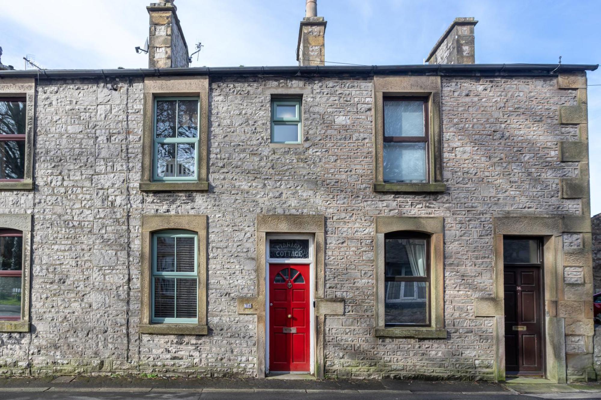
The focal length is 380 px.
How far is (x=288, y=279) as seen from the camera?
7531 mm

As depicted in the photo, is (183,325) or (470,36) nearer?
(183,325)

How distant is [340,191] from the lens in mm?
7426

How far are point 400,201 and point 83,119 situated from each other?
21.2ft

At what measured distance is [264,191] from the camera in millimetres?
7441

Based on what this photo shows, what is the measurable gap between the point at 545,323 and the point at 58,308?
932cm

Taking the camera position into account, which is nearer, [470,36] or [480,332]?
[480,332]

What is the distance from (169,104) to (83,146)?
1.87 m

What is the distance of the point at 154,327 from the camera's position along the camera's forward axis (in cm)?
724

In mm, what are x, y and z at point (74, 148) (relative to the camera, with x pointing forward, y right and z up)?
(7633, -4499, 1033)

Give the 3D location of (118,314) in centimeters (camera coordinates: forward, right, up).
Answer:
(736, -348, -221)

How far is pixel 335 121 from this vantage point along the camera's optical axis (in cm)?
754

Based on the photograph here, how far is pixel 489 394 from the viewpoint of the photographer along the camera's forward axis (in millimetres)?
6551

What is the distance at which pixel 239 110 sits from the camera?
7.58 metres

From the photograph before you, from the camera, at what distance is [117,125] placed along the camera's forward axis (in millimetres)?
7641

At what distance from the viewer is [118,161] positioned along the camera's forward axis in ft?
24.9

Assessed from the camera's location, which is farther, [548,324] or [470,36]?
[470,36]

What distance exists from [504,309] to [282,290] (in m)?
4.24

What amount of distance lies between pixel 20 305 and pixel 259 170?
5433 mm

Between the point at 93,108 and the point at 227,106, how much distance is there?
2.70 meters

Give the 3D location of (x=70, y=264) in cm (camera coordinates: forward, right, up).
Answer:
(746, -446, -125)
